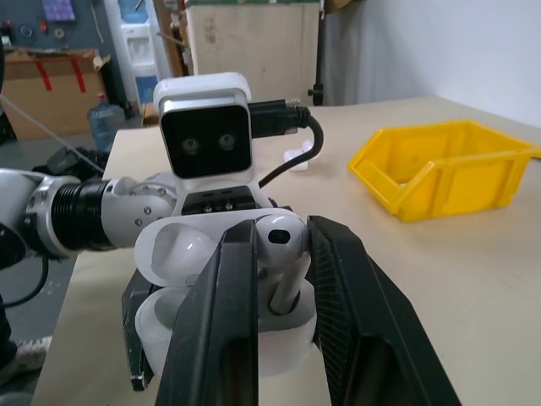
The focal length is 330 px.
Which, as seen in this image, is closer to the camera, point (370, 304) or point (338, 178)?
point (370, 304)

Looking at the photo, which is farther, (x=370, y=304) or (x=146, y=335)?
(x=146, y=335)

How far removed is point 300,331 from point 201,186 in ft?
0.299

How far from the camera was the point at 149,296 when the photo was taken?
0.111 m

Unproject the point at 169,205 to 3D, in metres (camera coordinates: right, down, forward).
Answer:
(-0.069, 0.003, 0.238)

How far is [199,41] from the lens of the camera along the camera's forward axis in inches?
43.03

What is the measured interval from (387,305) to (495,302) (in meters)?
0.261

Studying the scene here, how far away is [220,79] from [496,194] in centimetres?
36.1

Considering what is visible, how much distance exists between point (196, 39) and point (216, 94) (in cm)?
107.5

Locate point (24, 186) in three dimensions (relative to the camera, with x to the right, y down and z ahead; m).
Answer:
(-0.184, -0.012, 0.252)

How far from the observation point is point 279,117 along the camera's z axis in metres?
0.167

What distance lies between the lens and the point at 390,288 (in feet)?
0.220

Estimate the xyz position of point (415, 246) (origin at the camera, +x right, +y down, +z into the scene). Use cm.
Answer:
(14.8, 4.4, 32.8)

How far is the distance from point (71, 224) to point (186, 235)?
0.545ft

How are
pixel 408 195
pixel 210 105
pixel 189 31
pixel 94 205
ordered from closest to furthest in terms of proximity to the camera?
1. pixel 210 105
2. pixel 94 205
3. pixel 408 195
4. pixel 189 31

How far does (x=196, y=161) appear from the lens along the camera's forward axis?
0.158 metres

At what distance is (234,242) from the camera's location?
79 mm

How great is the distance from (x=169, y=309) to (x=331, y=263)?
0.060 m

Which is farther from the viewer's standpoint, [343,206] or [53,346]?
[343,206]

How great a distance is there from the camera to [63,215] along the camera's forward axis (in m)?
0.241

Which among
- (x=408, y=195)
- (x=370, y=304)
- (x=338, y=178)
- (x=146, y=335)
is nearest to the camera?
(x=370, y=304)

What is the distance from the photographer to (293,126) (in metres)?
0.173

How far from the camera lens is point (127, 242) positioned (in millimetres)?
248
